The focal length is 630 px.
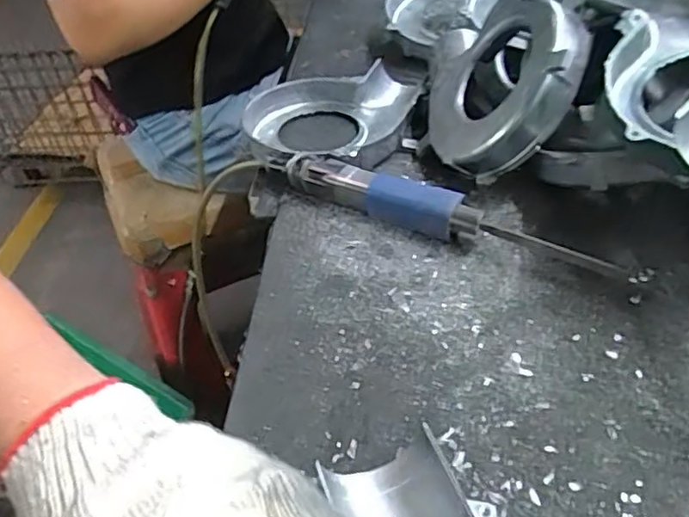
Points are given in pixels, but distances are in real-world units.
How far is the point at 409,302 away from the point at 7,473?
25.3 cm

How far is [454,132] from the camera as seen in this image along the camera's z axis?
52.7 centimetres

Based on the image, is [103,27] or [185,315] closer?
[103,27]

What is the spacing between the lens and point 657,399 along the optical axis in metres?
0.355

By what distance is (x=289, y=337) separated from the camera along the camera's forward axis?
1.355 feet

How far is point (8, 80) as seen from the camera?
5.585 ft

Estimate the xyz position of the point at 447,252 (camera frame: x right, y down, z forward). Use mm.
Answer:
(75, -4, 459)

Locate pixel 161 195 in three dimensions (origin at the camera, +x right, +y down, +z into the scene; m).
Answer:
(-0.281, -0.096, 0.964)

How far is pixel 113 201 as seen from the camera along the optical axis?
0.981 meters

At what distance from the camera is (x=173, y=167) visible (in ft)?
3.045

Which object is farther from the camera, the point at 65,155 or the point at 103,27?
the point at 65,155

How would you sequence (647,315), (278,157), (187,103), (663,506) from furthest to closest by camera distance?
(187,103) → (278,157) → (647,315) → (663,506)

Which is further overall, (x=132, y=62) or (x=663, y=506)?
(x=132, y=62)

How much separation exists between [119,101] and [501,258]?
2.264 ft

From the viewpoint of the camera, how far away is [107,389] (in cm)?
30.1

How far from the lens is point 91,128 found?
5.653ft

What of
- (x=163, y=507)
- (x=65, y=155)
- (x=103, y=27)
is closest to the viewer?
(x=163, y=507)

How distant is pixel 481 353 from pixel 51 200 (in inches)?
70.81

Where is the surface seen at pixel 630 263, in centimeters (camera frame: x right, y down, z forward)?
(19.9, 0.4, 43.9)

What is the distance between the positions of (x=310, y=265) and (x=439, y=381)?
0.136 metres

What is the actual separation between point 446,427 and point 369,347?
0.246ft

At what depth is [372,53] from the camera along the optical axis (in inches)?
28.75

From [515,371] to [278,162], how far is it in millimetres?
275
